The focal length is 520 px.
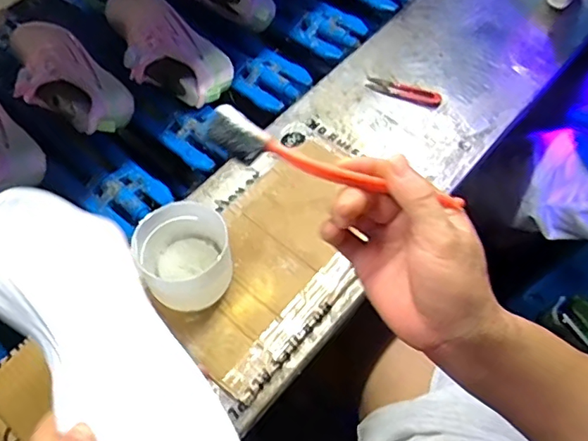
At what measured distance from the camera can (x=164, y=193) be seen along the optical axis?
0.665 meters

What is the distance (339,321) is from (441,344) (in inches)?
9.27

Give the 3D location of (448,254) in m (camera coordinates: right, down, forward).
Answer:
(0.092, 0.021, 0.317)

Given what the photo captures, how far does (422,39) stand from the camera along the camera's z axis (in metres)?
0.771

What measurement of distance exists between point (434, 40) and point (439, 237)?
53.8cm

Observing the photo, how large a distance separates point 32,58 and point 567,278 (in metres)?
1.063

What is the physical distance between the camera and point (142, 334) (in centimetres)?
33.1

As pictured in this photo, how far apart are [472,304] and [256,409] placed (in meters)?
0.278

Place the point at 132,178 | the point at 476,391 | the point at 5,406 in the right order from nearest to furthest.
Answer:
1. the point at 476,391
2. the point at 5,406
3. the point at 132,178

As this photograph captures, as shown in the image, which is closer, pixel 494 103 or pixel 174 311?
pixel 174 311

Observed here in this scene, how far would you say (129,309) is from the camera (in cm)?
33.4

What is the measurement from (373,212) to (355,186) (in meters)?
0.031

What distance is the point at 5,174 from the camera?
0.626 metres

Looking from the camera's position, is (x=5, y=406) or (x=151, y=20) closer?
(x=5, y=406)

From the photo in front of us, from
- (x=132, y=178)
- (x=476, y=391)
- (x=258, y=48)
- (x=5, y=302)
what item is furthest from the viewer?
(x=258, y=48)

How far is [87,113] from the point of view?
0.663 meters

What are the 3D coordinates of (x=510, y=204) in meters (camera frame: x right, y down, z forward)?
(0.380, -0.027, 0.949)

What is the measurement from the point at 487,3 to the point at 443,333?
651 mm

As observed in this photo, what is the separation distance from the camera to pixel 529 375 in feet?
1.109

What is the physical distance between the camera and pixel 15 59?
2.499 ft

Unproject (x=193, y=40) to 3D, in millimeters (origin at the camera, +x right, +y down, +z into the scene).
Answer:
(-143, -253, 732)

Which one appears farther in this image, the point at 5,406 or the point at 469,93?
the point at 469,93

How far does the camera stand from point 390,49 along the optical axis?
0.753m
